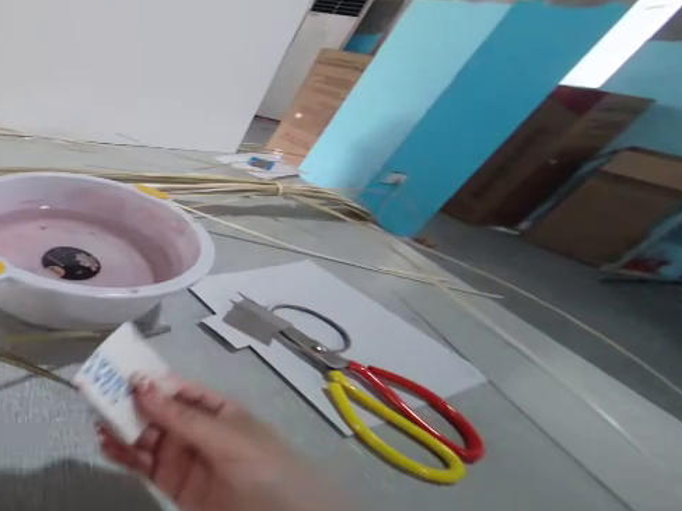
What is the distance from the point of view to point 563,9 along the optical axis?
101.82 inches

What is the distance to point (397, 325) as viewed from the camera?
2.337 feet

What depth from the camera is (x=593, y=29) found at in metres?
2.795

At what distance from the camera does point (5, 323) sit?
366 mm

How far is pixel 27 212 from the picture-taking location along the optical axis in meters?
0.493

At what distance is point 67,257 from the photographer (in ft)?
1.536

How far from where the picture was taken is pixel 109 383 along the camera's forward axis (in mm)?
234

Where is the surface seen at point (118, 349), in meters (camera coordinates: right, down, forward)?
(-0.104, 0.074, 0.242)

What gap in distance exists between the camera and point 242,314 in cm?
56.0

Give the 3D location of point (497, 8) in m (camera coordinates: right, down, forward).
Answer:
(0.670, -1.431, 2.458)

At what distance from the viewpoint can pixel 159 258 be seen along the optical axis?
53.5 cm

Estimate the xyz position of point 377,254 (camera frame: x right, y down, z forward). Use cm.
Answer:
(5.6, -0.2, 89.1)
